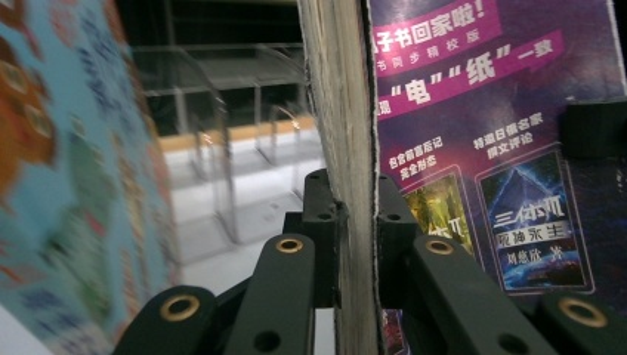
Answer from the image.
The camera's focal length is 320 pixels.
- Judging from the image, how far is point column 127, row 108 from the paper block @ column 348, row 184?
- ~0.175m
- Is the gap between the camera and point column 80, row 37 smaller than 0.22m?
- Yes
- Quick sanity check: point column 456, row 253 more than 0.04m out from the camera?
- Yes
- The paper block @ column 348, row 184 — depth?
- ~0.081m
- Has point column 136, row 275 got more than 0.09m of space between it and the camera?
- Yes
